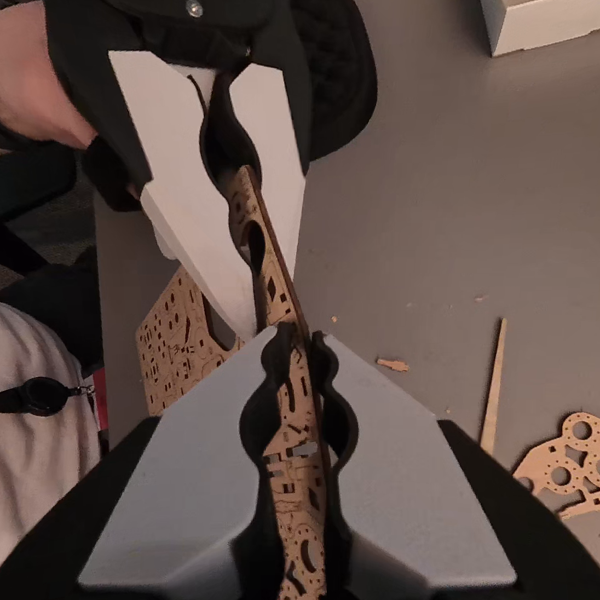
When the spot at (99, 70) and the spot at (210, 570) are compared by distance to the camera, the closer is the spot at (210, 570).
The camera is separated from the spot at (223, 468) by 0.08 metres.
The straight-line distance between the spot at (271, 360) and the spot at (580, 462) is 0.21 metres.
The spot at (180, 419) appears at a camera distance of 0.09 metres.
The spot at (210, 570) and the spot at (99, 70) are 0.15 metres apart.
